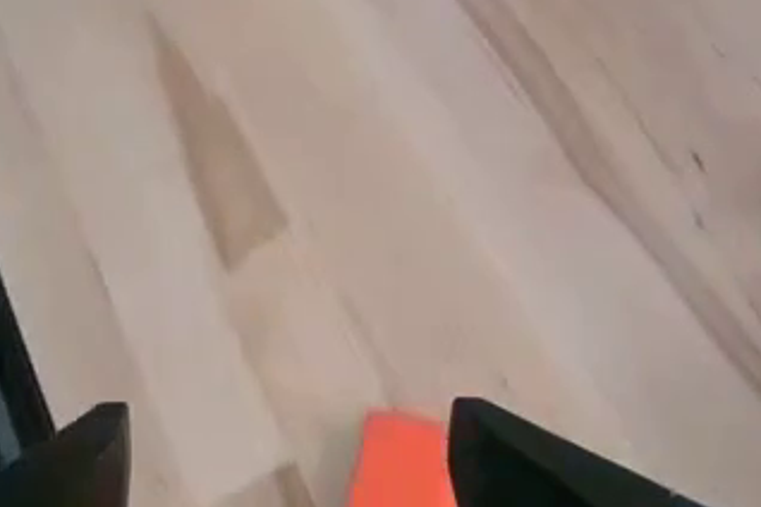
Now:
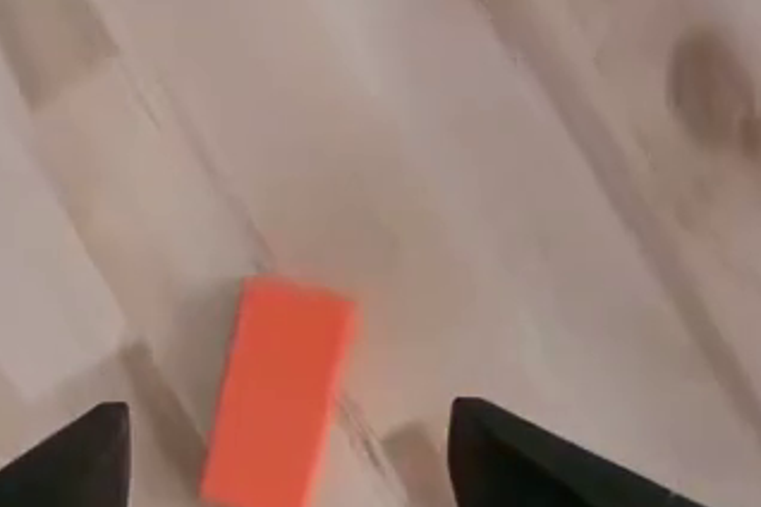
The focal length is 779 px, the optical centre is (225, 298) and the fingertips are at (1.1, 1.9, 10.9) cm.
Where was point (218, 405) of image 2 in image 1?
out of view
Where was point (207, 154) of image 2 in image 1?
[352, 306]
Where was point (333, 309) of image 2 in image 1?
[442, 437]
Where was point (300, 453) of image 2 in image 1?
out of view
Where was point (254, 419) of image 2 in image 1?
out of view
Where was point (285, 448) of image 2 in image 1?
out of view
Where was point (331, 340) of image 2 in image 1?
[442, 465]
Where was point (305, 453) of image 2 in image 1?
out of view
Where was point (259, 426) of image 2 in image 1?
out of view
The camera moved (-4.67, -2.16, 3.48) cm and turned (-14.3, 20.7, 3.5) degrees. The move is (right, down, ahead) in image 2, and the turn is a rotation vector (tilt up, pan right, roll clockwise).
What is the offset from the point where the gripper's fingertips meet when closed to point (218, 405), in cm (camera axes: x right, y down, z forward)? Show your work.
Same point in image 1: out of view, so can't triangulate
Estimated depth ≈ 20.3 cm
Right of the camera = (x − centre x) × depth / focal length = (218 − 225) × 20.3 / 779 = -0.2 cm
Down from the camera = (y − centre y) × depth / focal length = (405 − 298) × 20.3 / 779 = 2.8 cm
From the fingertips = (right, down, depth) − fingertips = (-0.2, 2.8, 20.3) − (1.1, 1.9, 10.9) = (-1.3, 0.9, 9.4) cm
Would closing now pinch that exact spot? no
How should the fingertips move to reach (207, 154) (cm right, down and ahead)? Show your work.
Same point in image 1: (352, 306)
Lens distortion: small
Without the rotation = (352, 306) rotated by (14.3, -20.7, -3.5) degrees = (60, 106)
Disparity in x = 60 − 207 = -147 px
Pixels from centre = 60 − 225 = -165 px
Depth = (focal length × move right − pixels from centre × move ahead) / disparity = (779 × (-4.67) − (-165) × 3.48) / (-147) = (-3637.93 − (-574.2)) / (-147) = -3063.73 / (-147) = 20.8 cm
Right of the camera = (x − centre x) × depth / focal length = (207 − 225) × 20.8 / 779 = -0.5 cm
Down from the camera = (y − centre y) × depth / focal length = (154 − 298) × 20.8 / 779 = -3.8 cm
From the fingertips = (right, down, depth) − fingertips = (-0.5, -3.8, 20.8) − (1.1, 1.9, 10.9) = (-1.6, -5.7, 9.9) cm
Would closing now pinch that exact spot? no
